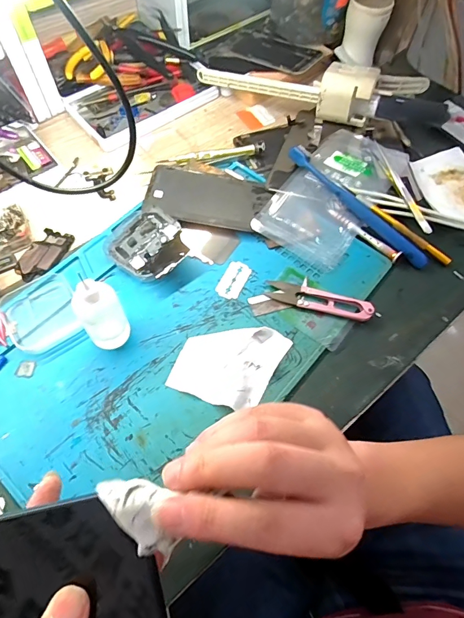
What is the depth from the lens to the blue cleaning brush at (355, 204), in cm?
42.4
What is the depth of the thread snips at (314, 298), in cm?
37.6
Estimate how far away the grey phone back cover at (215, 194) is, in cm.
43.0
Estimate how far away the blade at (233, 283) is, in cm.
39.1
